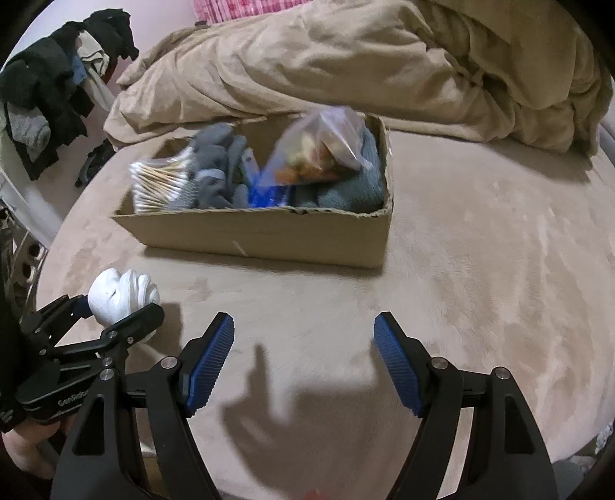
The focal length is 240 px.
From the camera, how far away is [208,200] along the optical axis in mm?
178

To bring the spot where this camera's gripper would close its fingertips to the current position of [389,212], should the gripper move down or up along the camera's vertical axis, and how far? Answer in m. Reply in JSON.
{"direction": "up", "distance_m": 0.058}

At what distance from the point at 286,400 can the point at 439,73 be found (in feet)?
1.304

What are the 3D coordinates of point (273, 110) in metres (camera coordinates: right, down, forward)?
(-0.046, -0.218, 0.316)

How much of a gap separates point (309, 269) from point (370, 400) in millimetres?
108

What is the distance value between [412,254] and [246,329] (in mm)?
143

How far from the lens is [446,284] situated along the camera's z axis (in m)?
0.159

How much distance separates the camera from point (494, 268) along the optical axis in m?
0.156

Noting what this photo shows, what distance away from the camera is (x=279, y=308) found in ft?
0.564

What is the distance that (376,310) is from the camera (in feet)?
0.524

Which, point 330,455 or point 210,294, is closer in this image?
point 330,455

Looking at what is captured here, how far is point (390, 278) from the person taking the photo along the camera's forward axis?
17.1cm

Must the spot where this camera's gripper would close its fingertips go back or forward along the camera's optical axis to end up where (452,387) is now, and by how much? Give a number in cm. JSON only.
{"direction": "back", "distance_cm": 7.1}

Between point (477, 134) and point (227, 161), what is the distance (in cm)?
35.1

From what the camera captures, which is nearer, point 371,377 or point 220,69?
point 371,377

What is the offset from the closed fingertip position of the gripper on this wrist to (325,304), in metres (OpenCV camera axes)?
(0.015, 0.001, 0.039)

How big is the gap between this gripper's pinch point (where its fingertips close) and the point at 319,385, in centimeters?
5.4

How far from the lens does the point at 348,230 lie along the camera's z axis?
5.43 inches

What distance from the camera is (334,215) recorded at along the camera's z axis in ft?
0.419

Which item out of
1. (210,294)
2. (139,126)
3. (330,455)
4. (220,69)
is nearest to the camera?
(330,455)

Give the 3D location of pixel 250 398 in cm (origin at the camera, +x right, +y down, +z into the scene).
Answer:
(-3.7, 10.2, 14.1)

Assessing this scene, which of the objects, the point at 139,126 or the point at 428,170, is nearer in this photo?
the point at 428,170

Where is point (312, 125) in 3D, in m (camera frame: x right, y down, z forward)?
(0.005, -0.085, 0.142)

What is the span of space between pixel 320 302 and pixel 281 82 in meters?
0.312

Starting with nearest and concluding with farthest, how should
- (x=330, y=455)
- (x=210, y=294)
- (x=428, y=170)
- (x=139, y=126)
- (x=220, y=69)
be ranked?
(x=330, y=455), (x=210, y=294), (x=428, y=170), (x=220, y=69), (x=139, y=126)

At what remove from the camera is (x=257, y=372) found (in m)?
0.150
